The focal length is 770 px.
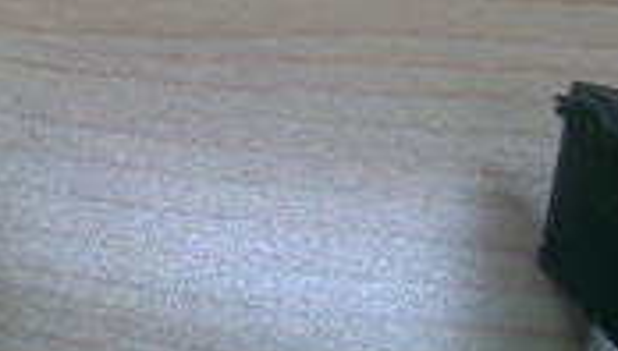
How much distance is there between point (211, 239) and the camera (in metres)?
0.106

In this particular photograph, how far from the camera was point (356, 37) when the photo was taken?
0.120 m

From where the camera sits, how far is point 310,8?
0.121m

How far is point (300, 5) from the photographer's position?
0.121 meters

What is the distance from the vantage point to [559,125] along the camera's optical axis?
12.1cm

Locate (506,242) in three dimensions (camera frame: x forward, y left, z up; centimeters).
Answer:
(11.2, -2.6, -0.9)

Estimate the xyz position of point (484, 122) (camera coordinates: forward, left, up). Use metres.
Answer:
(0.119, -0.025, 0.008)

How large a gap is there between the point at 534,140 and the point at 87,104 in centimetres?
6.5

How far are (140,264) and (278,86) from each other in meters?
0.033

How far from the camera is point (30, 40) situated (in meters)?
0.112

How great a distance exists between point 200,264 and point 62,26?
0.043 metres

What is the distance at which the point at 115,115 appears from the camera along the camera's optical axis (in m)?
0.110

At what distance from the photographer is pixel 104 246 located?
0.337 feet

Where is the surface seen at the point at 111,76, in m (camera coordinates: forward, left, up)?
(0.112, 0.029, 0.015)

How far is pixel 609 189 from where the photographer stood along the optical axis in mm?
85
